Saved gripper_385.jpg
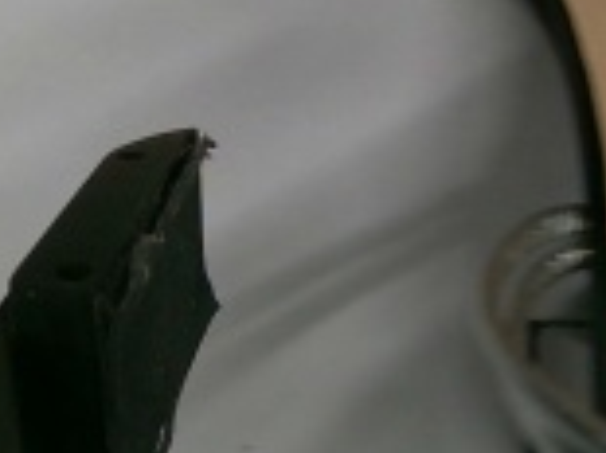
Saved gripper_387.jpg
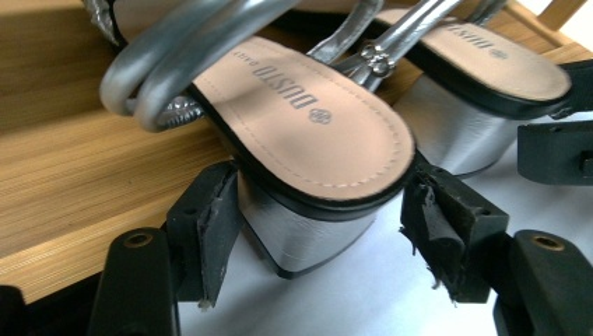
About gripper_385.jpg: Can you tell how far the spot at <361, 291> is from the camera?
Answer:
Roughly 0.185 metres
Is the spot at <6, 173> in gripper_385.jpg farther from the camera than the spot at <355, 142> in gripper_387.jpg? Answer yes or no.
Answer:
Yes
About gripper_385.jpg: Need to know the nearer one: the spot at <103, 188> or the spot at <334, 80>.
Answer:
The spot at <103, 188>
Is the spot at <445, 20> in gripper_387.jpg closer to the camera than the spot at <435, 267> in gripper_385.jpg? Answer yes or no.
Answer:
Yes
